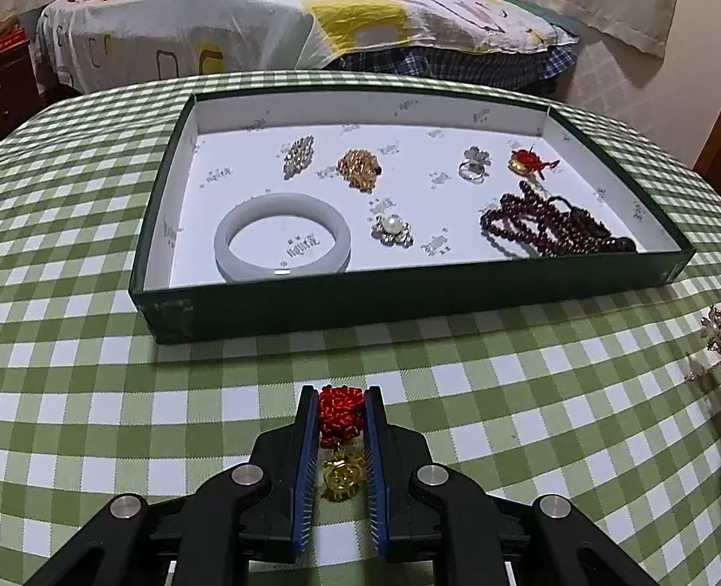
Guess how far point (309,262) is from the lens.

7.8 in

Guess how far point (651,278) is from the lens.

8.3 in

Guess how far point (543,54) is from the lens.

44.0 in

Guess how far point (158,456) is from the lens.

4.9 in

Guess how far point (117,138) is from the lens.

11.2 in

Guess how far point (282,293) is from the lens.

5.7 in

